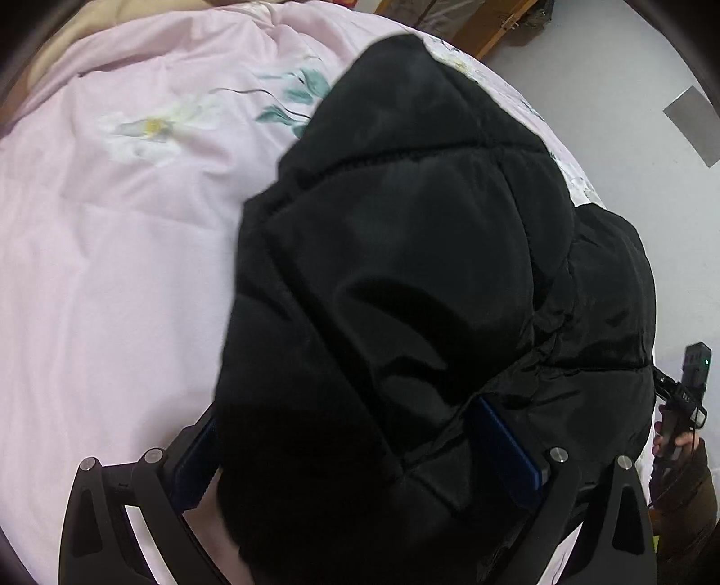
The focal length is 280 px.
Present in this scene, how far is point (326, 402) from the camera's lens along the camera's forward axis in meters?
0.089

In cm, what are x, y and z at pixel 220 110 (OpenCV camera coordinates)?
(-9.7, -14.4, 13.9)

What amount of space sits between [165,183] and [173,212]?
0.023m

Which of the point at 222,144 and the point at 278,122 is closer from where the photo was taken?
the point at 222,144

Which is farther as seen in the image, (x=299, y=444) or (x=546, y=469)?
(x=299, y=444)

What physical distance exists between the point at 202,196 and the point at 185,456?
0.417 feet

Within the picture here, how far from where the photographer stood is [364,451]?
0.088 meters

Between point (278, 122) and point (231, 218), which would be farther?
point (278, 122)

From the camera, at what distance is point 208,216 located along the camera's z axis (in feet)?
0.406

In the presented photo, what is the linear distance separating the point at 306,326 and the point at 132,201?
133mm

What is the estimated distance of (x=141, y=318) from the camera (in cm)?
10.3

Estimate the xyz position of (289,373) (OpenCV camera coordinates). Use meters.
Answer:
(-0.024, 0.021, 0.091)

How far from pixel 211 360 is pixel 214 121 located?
0.156 metres

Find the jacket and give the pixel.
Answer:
[405,270]

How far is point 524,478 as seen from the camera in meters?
0.061

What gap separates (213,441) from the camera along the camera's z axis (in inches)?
3.34

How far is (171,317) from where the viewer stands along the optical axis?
0.357 feet

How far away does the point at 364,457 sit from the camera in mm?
88
